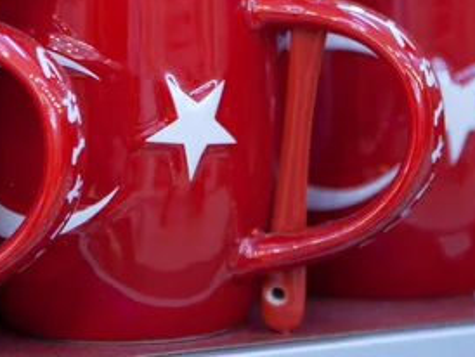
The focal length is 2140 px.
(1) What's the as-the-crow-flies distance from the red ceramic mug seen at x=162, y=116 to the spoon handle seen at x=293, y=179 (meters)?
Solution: 0.040 meters
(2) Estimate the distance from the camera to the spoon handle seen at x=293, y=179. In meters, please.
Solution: 0.512 meters
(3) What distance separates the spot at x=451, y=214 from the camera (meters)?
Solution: 0.543 meters
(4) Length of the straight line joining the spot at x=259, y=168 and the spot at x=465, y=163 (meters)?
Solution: 0.063 meters
